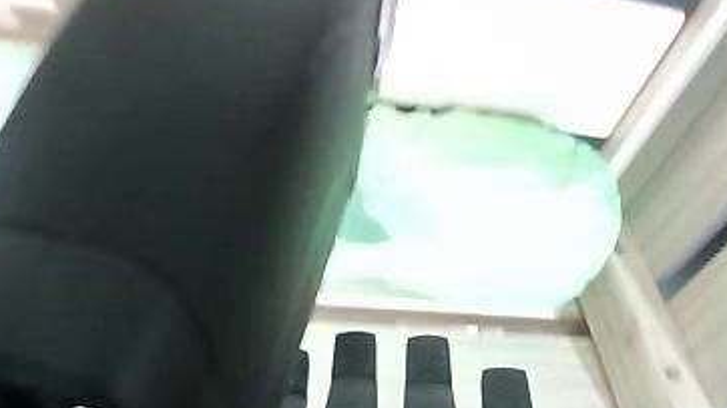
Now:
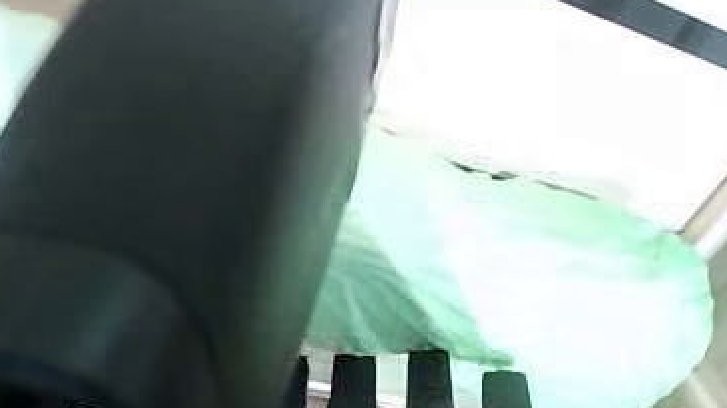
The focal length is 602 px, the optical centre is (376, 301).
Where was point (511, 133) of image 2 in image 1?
[448, 79]
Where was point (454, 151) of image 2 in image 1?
[397, 95]
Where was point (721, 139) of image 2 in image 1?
[631, 58]
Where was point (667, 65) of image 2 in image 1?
[571, 7]
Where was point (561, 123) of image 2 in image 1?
[488, 66]
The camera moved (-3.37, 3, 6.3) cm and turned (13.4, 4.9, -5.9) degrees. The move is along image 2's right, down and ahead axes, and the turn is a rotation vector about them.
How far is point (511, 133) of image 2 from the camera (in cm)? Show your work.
Same point in image 1: (448, 79)
Lens distortion: small
With the camera's turn undone = (448, 79) rotated by (-13.4, -4.9, 5.9) degrees = (408, 235)
Parallax in x = 408 - 511 = -103 px
Pixels from centre = 408 - 376 = 32 px
Depth = (focal length * move right - pixels from centre * move ahead) / parallax = (602 * (-3.37) - 32 * 6.3) / (-103) = (-2028.74 - 201.6) / (-103) = -2230.34 / (-103) = 21.7 cm
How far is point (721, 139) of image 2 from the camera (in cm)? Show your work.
Same point in image 1: (631, 58)
Lens distortion: small
With the camera's turn undone = (631, 58) rotated by (-13.4, -4.9, 5.9) degrees = (574, 237)
Parallax in x = 574 - 721 = -147 px
Pixels from centre = 574 - 376 = 198 px
Depth = (focal length * move right - pixels from centre * move ahead) / parallax = (602 * (-3.37) - 198 * 6.3) / (-147) = (-2028.74 - 1247.4) / (-147) = -3276.14 / (-147) = 22.3 cm
